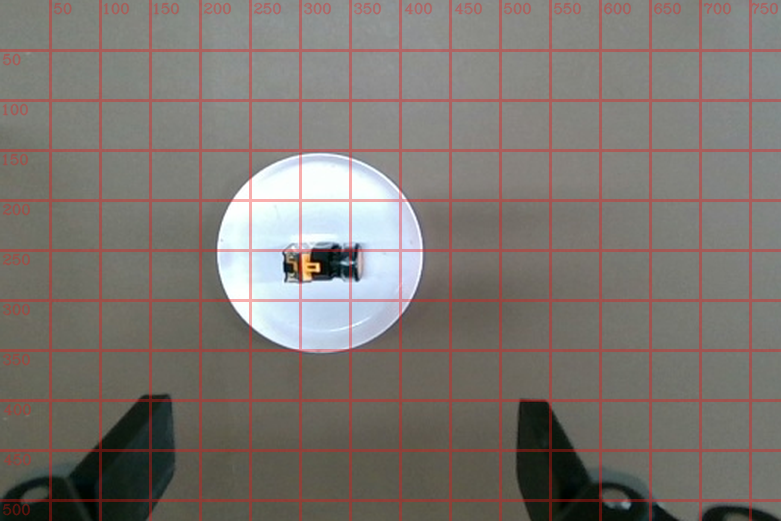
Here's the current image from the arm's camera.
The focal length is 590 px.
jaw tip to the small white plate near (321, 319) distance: 40 centimeters
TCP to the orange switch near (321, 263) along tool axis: 34 centimeters
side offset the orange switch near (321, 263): left: 5 centimeters
